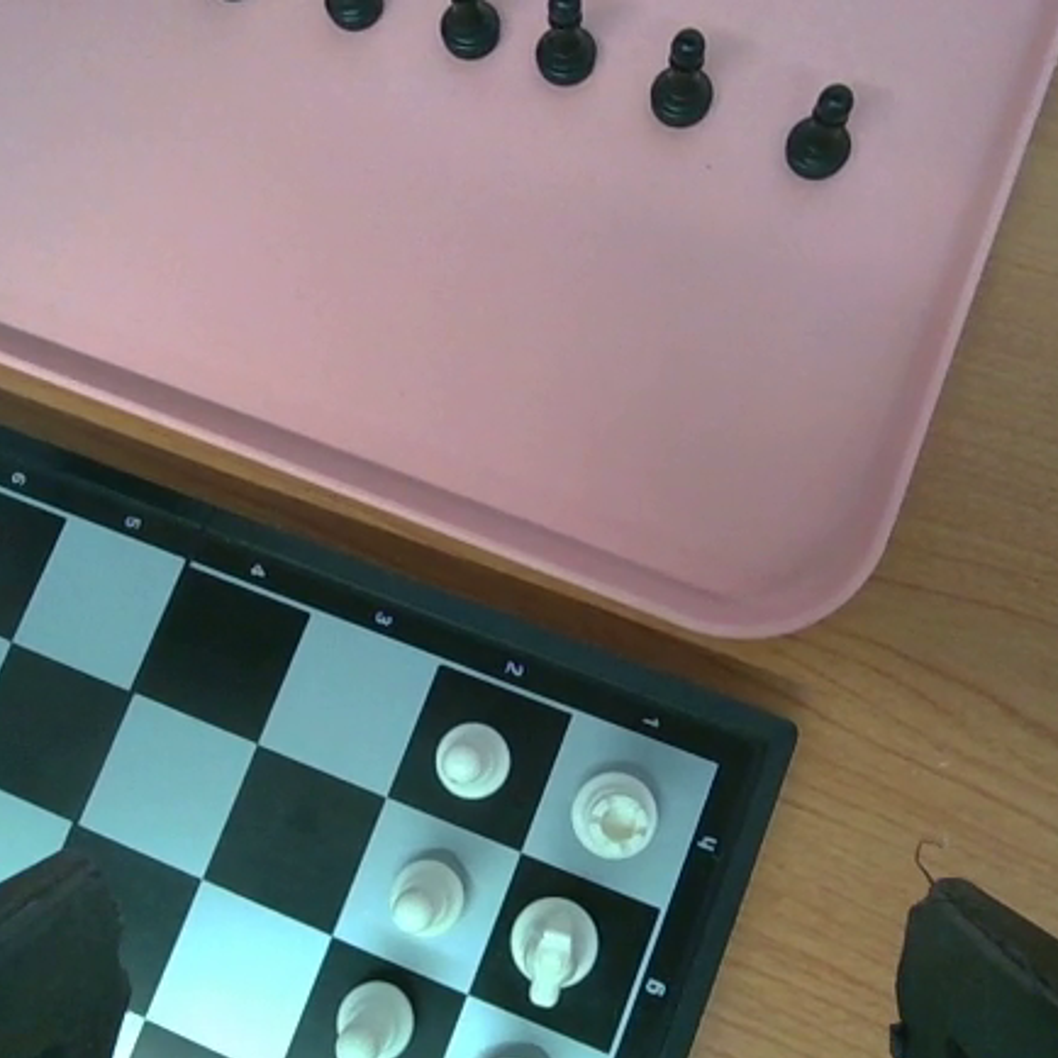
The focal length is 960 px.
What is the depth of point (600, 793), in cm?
19.7
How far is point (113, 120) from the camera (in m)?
0.257
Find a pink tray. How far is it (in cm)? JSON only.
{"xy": [557, 327], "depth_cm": 23.8}
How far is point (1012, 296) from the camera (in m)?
0.232
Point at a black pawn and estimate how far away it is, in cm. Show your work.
Pixel: (822, 140)
Edges: (798, 171), (851, 105)
Apparent size = sqrt((851 - 798)**2 + (171 - 105)**2) = 85 px
Real size ~ 1.9 cm
Depth = focal length * real size / apparent size = 960 * 1.9 / 85 = 21.5 cm
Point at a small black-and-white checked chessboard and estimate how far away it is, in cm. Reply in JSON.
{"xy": [3, 652], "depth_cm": 22.1}
